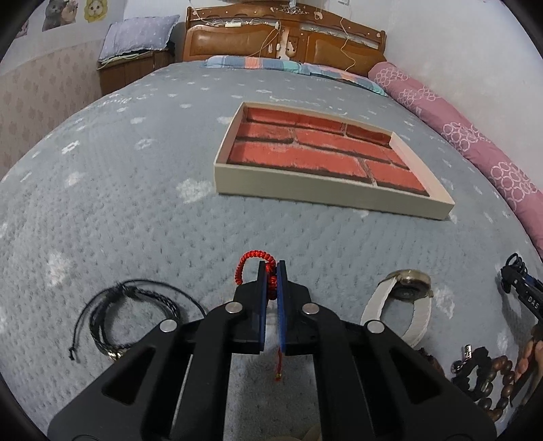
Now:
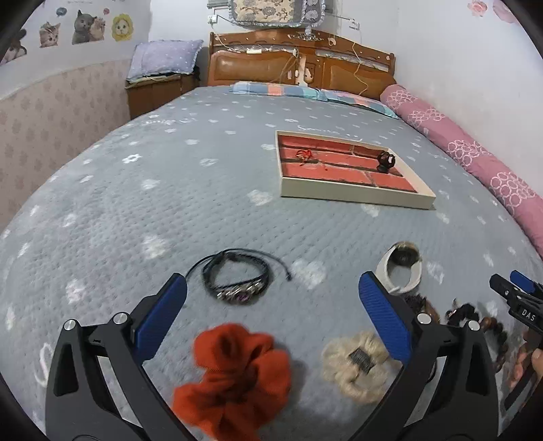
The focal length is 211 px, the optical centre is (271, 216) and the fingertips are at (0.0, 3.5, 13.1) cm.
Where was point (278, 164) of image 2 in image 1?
[227, 144]
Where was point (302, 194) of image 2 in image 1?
[254, 191]
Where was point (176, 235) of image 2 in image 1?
[79, 252]
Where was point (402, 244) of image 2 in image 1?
[406, 274]
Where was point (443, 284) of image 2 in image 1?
[453, 320]
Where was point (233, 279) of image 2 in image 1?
[133, 330]
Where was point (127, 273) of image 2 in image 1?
[32, 305]
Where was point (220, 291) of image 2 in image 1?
[111, 351]
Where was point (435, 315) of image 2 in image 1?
[441, 370]
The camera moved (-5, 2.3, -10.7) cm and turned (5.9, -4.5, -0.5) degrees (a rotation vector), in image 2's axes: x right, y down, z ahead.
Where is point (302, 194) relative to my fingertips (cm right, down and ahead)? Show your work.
Match in image 1: (254, 191)
Lens distortion: small
With the camera's turn undone = (254, 191) rotated by (-5.9, 4.5, 0.5) degrees = (271, 213)
Disparity in x = 271 - 302 = -31 px
Pixels from centre = 271 - 271 = 0 px
Depth = (focal length * move right - pixels from centre * move ahead) / disparity = (211 * (-5) - 0 * (-10.7)) / (-31) = (-1055 - 0) / (-31) = -1055 / (-31) = 34.0 cm
Right of the camera = (x - centre x) * depth / focal length = (302 - 271) * 34.0 / 211 = 5.0 cm
Down from the camera = (y - centre y) * depth / focal length = (194 - 216) * 34.0 / 211 = -3.5 cm
From the fingertips = (right, down, depth) - fingertips = (5.0, -3.5, 34.0) - (0.0, 3.5, 13.1) = (5.0, -7.0, 20.9) cm
If I closed now, would that point be between the fingertips? no
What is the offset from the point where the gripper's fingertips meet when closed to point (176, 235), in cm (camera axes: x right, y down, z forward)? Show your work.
Match in image 1: (79, 252)
Lens distortion: too large to triangulate
Estimated depth ≈ 24.8 cm
Right of the camera ≈ -12.2 cm
Down from the camera ≈ 2.4 cm
From the fingertips = (right, down, depth) - fingertips = (-12.2, 2.4, 24.8) - (0.0, 3.5, 13.1) = (-12.2, -1.1, 11.7) cm
If I closed now, would that point be between the fingertips? no
